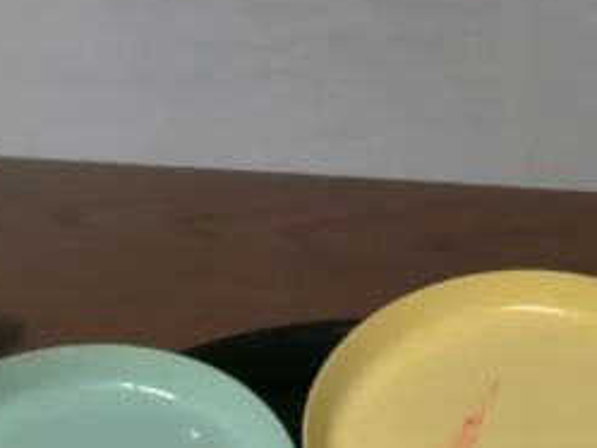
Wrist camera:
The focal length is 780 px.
Please report the distance between the lens and the spot at (204, 82). [cm] Tell me briefly.
It's 65.9 centimetres away.

Is the spot at (51, 343) nearer the camera than the spot at (10, 32), or is it the reverse? Tell me briefly.
Pretty sure it's the spot at (51, 343).

In this picture, how far from the camera is the spot at (178, 257) in cm? Tell me briefly.
Estimated at 55.2 centimetres.

Is the separation between the spot at (387, 61) and the camera under 30 centimetres?
No.

Give the depth of the spot at (562, 173) relative to the camera. [cm] Tell me briefly.
I'd say 60.3 centimetres.

What depth would a depth sensor at the camera report for the spot at (413, 442) in cm? Tell me briefly.
It's roughly 32.7 centimetres from the lens.

